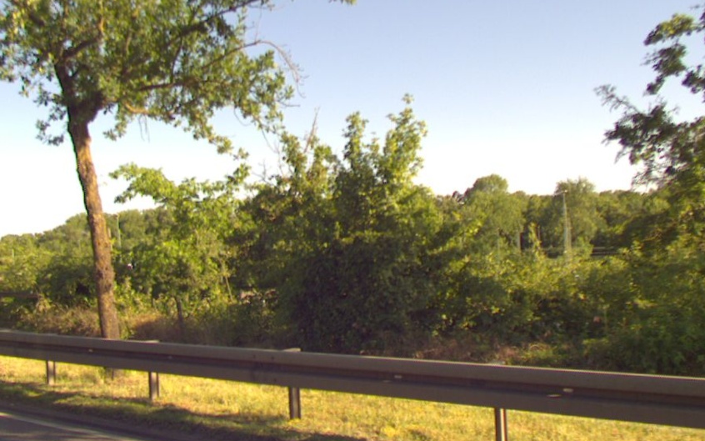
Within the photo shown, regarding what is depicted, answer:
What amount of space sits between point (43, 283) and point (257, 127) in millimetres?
9300

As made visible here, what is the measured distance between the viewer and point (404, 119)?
11.9m

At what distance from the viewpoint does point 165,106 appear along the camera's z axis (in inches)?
488

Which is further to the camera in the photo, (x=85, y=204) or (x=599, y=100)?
(x=599, y=100)

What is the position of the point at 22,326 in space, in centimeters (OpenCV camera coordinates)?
(-715, 222, 1725)

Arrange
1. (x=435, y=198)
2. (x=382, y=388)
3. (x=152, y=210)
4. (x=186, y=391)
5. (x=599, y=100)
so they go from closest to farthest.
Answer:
(x=382, y=388)
(x=186, y=391)
(x=435, y=198)
(x=599, y=100)
(x=152, y=210)

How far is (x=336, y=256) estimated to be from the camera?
1185 cm

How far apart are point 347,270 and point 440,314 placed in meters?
1.55

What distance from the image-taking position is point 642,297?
1182 centimetres

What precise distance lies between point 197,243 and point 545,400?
10.4 meters

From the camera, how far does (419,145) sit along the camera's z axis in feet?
37.3

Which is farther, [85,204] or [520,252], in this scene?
[520,252]

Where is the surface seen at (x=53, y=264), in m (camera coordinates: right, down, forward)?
(-7.10, 1.00, 19.05)

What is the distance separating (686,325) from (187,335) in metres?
7.74

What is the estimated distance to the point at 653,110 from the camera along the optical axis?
607 inches

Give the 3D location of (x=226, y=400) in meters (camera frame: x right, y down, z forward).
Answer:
(-1.34, 1.85, 8.60)

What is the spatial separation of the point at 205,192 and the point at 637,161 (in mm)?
8496

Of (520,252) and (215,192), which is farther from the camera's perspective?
(215,192)

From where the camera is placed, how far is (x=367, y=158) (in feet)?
38.5

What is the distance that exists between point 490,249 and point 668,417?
6512 mm

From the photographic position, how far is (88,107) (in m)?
10.0

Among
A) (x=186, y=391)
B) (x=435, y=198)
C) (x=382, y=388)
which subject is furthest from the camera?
(x=435, y=198)

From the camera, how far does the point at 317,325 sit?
39.1 ft
